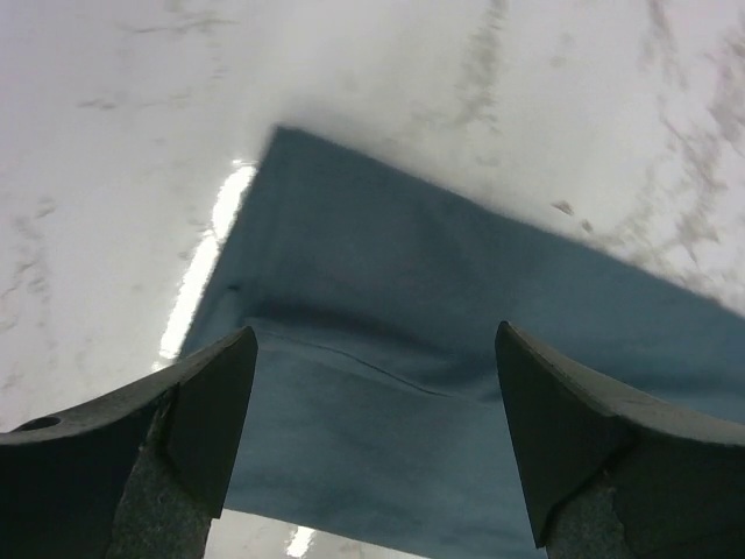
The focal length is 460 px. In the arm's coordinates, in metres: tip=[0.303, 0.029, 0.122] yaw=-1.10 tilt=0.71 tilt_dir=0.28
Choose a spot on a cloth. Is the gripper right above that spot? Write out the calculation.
Cloth: at (374, 280)
Where the gripper would land: (344, 278)
Offset right in the image ≈ 0.017 m
Offset up in the image ≈ -0.002 m
Image right, in the arm's axes = (cos(yaw), sin(yaw)) = (cos(-1.10), sin(-1.10)) = (0.454, -0.891)
Image up, in the arm's axes = (-sin(yaw), cos(yaw)) = (0.891, 0.454)
Move = offset right × image right + offset up × image up = 0.017 × (0.454, -0.891) + (-0.002) × (0.891, 0.454) = (0.006, -0.016) m
Goal = tip + move = (0.303, 0.029) + (0.006, -0.016) = (0.309, 0.013) m
Length of the move = √(0.006² + (-0.016)²) = 0.017 m
Lined up (within 0.02 m)? 0.017 < 0.02, so yes
